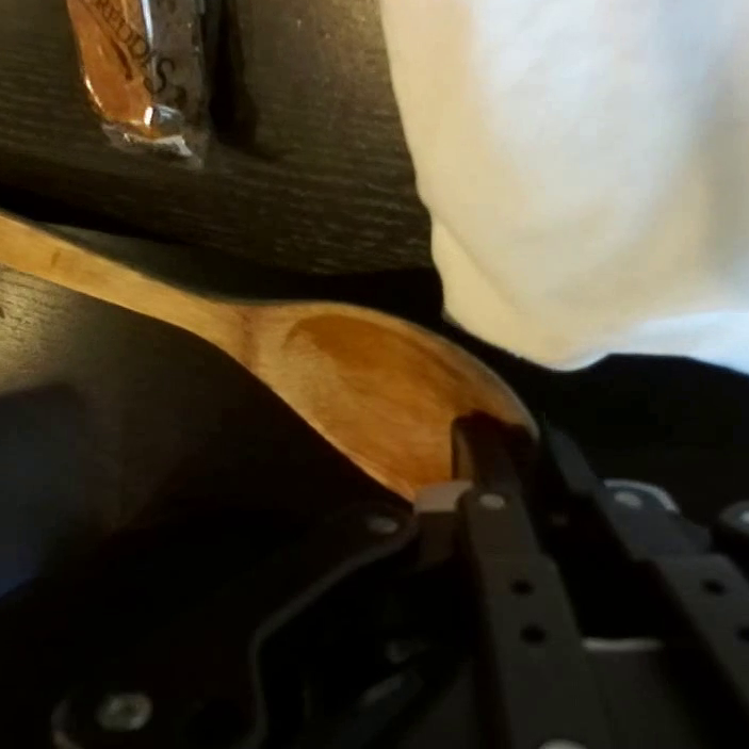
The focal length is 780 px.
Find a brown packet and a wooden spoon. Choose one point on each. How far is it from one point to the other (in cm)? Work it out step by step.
Brown packet: pixel (135, 17), depth ≈ 18.6 cm
Wooden spoon: pixel (368, 374), depth ≈ 19.3 cm
Gap in the image plane ≈ 10.1 cm
Depth gap = 19.3 - 18.6 = 0.7 cm
Total distance = √(gap in the image plane² + depth gap²) = √(10.1² + 0.7²) = 10.1 cm
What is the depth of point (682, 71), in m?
0.130
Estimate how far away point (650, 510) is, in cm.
12.4
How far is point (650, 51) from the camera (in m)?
0.132
